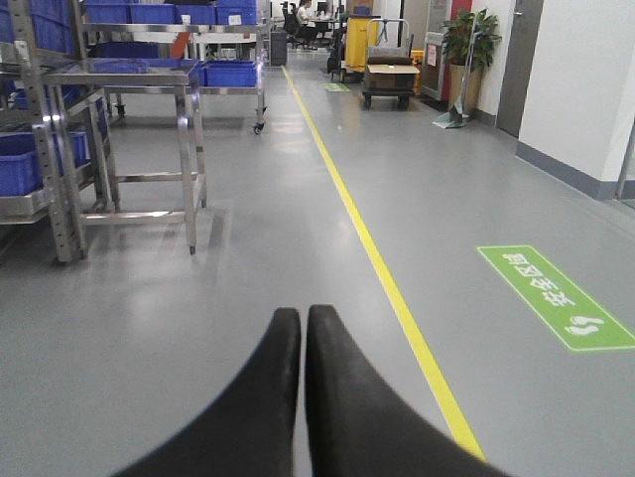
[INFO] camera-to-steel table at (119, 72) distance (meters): 2.0
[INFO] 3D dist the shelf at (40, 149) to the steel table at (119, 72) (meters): 0.4
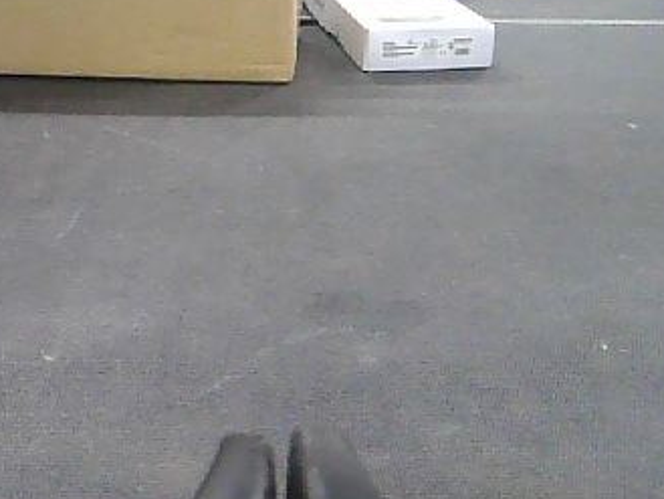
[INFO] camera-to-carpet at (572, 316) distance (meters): 0.5
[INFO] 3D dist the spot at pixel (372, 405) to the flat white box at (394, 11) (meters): 0.7
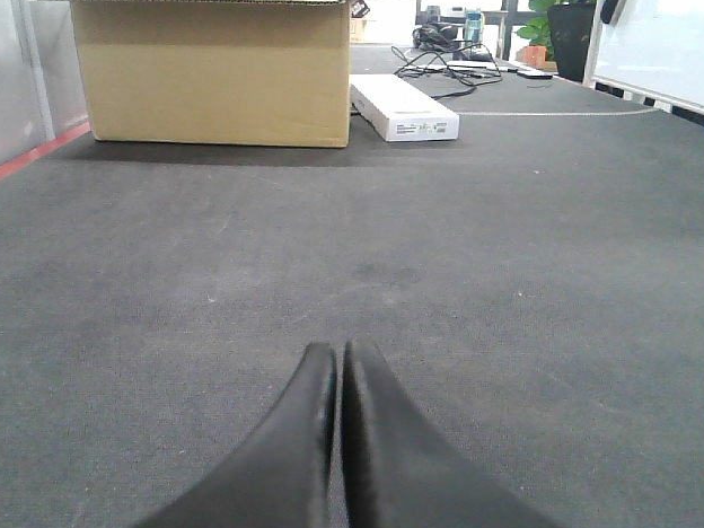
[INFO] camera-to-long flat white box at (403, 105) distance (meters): 1.1
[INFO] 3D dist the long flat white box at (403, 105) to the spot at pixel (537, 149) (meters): 0.3
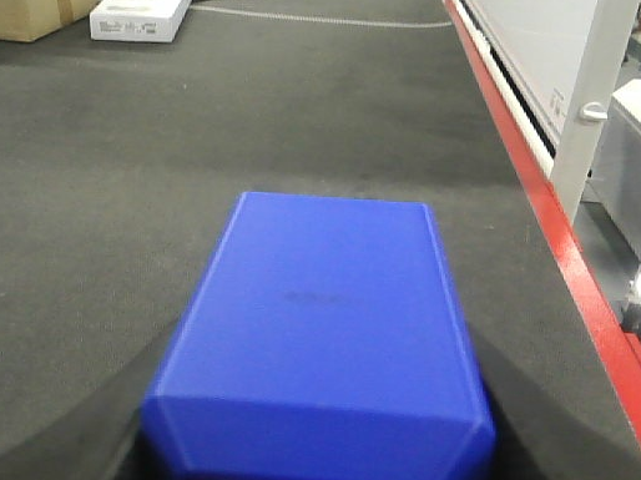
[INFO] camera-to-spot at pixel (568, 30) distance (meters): 0.7
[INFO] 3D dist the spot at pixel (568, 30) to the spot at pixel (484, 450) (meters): 0.8
